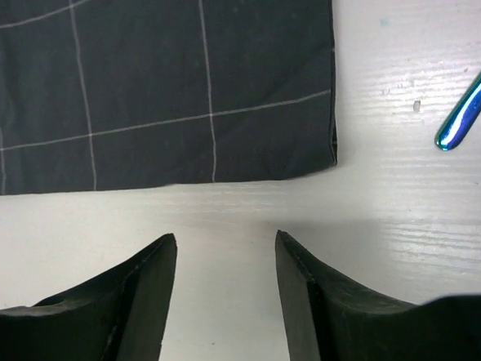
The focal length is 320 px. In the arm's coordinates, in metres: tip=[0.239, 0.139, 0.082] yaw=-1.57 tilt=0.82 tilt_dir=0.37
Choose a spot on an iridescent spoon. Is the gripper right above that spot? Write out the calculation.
Iridescent spoon: at (459, 122)
Where the gripper would land: (260, 218)
Offset right in the image: about 0.101 m
Offset up in the image: about 0.053 m
Image right, in the arm's axes = (cos(yaw), sin(yaw)) = (cos(-1.57), sin(-1.57)) = (0.001, -1.000)
Image up, in the arm's axes = (-sin(yaw), cos(yaw)) = (1.000, 0.001)
Move = offset right * image right + offset up * image up = 0.101 * (0.001, -1.000) + 0.053 * (1.000, 0.001) = (0.053, -0.101) m
Goal = tip + move = (0.239, 0.139) + (0.053, -0.101) = (0.292, 0.038) m
Distance to move = sqrt(0.053^2 + (-0.101)^2) = 0.114 m
Lined up (within 0.02 m)? 0.114 >= 0.02, so no
